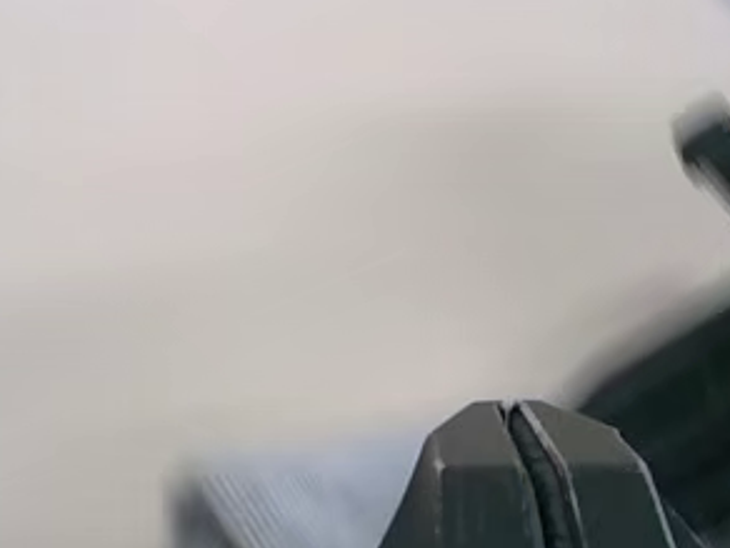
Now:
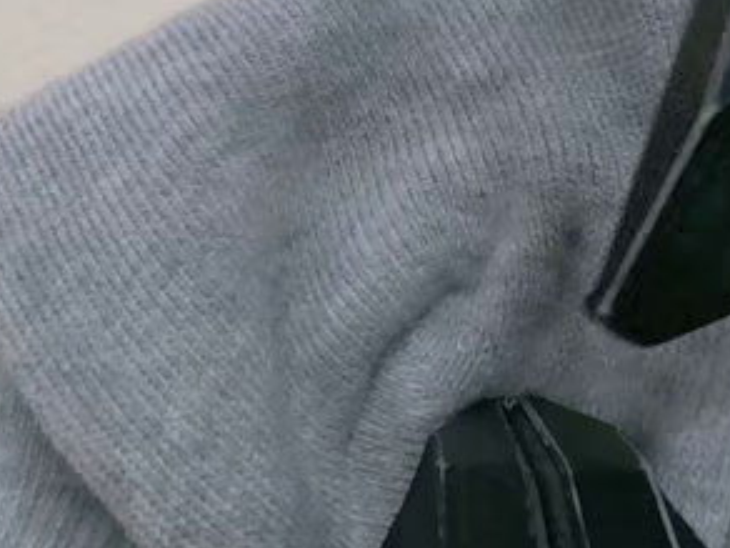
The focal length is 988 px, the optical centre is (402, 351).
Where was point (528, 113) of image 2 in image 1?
out of view
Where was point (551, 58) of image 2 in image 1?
hidden
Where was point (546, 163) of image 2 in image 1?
out of view
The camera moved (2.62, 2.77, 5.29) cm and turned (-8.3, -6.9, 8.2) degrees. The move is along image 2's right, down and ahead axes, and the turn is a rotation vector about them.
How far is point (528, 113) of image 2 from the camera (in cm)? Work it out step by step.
In image 1: out of view, so can't triangulate
Estimated depth ~ 9.7 cm
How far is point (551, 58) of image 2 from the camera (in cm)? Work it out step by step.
In image 1: hidden, so can't triangulate
Estimated depth ~ 9.8 cm
